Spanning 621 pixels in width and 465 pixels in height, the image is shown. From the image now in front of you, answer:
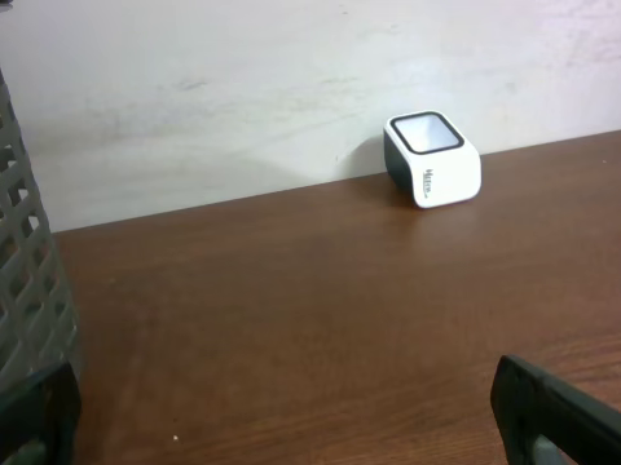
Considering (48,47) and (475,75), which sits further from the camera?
(475,75)

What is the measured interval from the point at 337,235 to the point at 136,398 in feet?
0.922

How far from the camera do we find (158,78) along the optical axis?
1.767 feet

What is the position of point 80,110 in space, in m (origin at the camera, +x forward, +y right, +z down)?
(0.539, -0.305, -0.162)

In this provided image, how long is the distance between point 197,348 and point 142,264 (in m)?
0.182

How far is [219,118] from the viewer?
577 mm

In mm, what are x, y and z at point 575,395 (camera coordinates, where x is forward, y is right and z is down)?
(76, 47, 29)

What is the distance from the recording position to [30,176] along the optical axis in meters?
0.281

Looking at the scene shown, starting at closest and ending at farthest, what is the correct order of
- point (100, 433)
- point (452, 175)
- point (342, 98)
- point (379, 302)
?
1. point (100, 433)
2. point (379, 302)
3. point (452, 175)
4. point (342, 98)

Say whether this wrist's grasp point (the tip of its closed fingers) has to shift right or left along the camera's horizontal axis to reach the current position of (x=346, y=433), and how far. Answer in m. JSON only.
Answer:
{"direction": "right", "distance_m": 0.029}

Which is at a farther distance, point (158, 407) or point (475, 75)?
point (475, 75)

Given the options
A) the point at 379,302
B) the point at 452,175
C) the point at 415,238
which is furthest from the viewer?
the point at 452,175

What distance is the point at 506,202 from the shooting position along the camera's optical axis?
531 mm

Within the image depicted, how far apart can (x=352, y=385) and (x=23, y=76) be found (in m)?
0.539

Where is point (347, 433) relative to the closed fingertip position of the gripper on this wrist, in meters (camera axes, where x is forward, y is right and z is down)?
(0.183, 0.030, 0.099)

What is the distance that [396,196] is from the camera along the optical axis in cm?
58.0

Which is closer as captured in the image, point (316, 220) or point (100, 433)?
point (100, 433)

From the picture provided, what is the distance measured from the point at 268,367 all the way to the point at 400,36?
0.465m

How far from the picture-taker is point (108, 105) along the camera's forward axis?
1.779 feet

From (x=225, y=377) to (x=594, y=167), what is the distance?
0.562 m

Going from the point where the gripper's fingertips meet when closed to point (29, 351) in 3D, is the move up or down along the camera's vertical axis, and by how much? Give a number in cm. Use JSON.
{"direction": "down", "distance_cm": 4.3}

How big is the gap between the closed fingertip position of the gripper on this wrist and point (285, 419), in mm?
220

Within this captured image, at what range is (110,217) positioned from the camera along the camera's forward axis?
61.4 centimetres

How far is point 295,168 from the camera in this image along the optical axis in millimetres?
631

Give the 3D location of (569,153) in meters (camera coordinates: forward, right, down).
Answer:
(0.638, 0.382, -0.118)

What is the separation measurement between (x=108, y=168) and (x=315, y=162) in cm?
29.9

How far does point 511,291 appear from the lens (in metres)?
0.384
